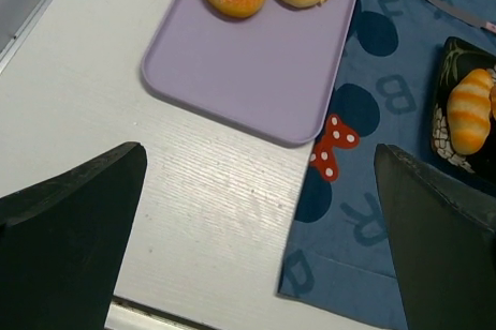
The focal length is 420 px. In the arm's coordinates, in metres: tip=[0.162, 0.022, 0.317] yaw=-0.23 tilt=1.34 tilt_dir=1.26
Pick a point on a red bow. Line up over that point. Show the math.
Red bow: pixel (339, 136)
Going straight down, the gripper lands at: (175, 249)
Offset right in the picture ≈ 0.180 m
Offset up in the picture ≈ 0.135 m
Picture right, in the arm's axes = (cos(yaw), sin(yaw)) = (cos(-0.23), sin(-0.23)) = (0.974, -0.228)
Picture up, in the arm's axes = (-sin(yaw), cos(yaw)) = (0.228, 0.974)
Move = offset right × picture right + offset up × picture up = 0.180 × (0.974, -0.228) + 0.135 × (0.228, 0.974) = (0.206, 0.090) m
New position = tip + move = (0.162, 0.022) + (0.206, 0.090) = (0.368, 0.112) m
Length of the move = √(0.206² + 0.090²) = 0.225 m
Already lined up (within 0.02 m)? 0.225 ≥ 0.02, so no
